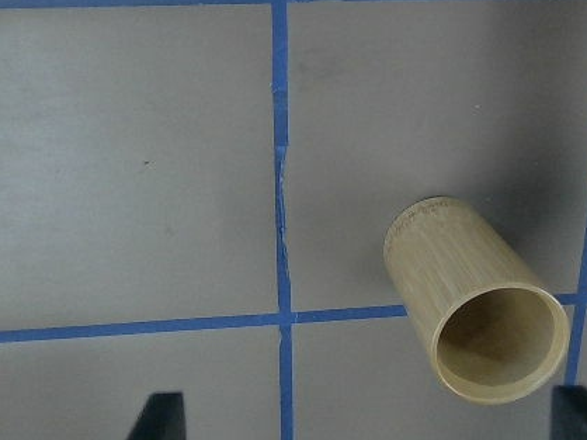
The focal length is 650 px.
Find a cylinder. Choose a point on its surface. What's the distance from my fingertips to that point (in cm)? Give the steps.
Where the fingertips would meet: pixel (364, 407), depth ~ 16.0 cm
Cylinder: pixel (492, 332), depth ~ 43.9 cm
Ahead = object depth - fingertip depth = 43.9 - 16.0 = 27.9 cm
Right of the fingertips ~ 10.7 cm
Down from the fingertips ~ 5.0 cm
Total distance = sqrt(ahead**2 + right**2 + down**2) = sqrt(27.9**2 + 10.7**2 + 5.0**2) = 30.3 cm
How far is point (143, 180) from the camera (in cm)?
45.1
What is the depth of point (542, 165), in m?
0.482
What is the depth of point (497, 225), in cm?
49.4
